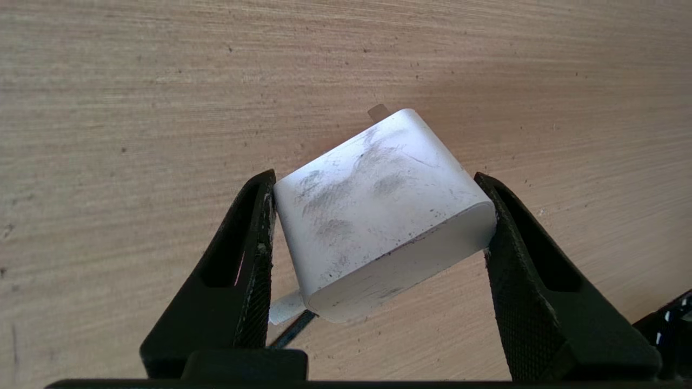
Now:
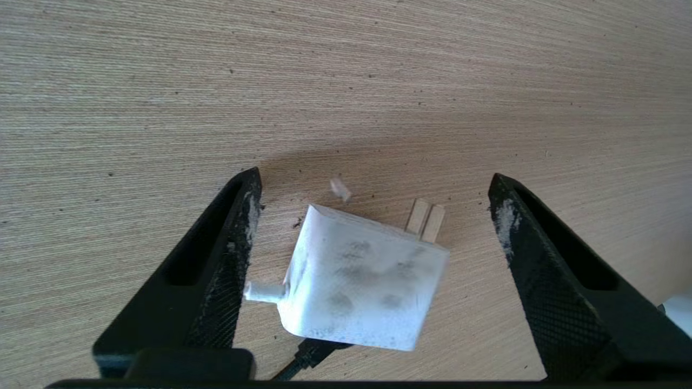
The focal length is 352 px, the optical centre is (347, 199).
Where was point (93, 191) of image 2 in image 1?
[108, 166]
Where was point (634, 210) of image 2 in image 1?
[655, 184]
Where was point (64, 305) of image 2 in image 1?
[86, 275]
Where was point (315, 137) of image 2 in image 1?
[315, 112]
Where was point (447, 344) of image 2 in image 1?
[462, 323]
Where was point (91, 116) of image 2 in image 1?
[103, 96]
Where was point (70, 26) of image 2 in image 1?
[80, 12]
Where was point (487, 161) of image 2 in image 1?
[491, 134]
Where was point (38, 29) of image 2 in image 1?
[52, 16]
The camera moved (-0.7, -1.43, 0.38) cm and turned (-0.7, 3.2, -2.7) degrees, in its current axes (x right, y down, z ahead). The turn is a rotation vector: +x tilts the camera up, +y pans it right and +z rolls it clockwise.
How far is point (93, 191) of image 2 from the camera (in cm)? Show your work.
Same point in image 1: (108, 166)
Lens distortion: small
Corrected for the turn = (108, 166) rotated by (0.7, -3.2, 2.7) degrees = (80, 148)
Disparity in y = 148 - 191 = -43 px
Pixels from centre = 148 - 199 = -51 px
Depth = (focal length * move down - pixels from centre * move ahead) / disparity = (352 * (-1.43) - (-51) * 0.38) / (-43) = (-503.36 - (-19.38)) / (-43) = -483.98 / (-43) = 11.3 cm
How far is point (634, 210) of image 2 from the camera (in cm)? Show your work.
Same point in image 1: (655, 184)
Lens distortion: small
Corrected for the turn = (655, 184) rotated by (0.7, -3.2, 2.7) degrees = (622, 194)
Disparity in y = 194 - 210 = -16 px
Pixels from centre = 194 - 199 = -5 px
Depth = (focal length * move down - pixels from centre * move ahead) / disparity = (352 * (-1.43) - (-5) * 0.38) / (-16) = (-503.36 - (-1.9)) / (-16) = -501.46 / (-16) = 31.3 cm
